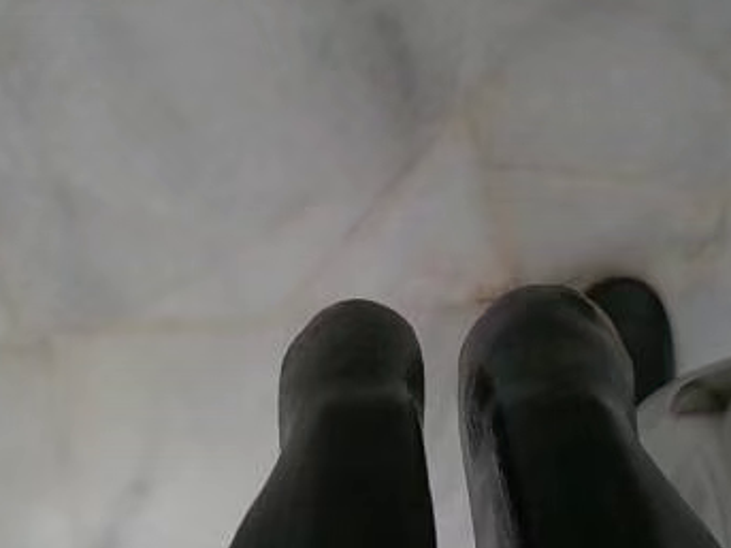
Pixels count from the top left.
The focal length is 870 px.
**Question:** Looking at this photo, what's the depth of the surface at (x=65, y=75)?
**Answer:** 64.8cm

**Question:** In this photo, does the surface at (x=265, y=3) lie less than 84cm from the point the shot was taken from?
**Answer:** Yes

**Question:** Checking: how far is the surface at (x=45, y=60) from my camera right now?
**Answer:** 65.0cm

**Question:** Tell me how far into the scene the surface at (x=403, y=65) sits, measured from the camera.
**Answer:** 61.6cm

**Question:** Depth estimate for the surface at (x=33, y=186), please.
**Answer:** 65.7cm

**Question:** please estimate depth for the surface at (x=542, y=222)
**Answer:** 60.8cm

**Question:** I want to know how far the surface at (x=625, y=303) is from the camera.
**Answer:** 59.2cm

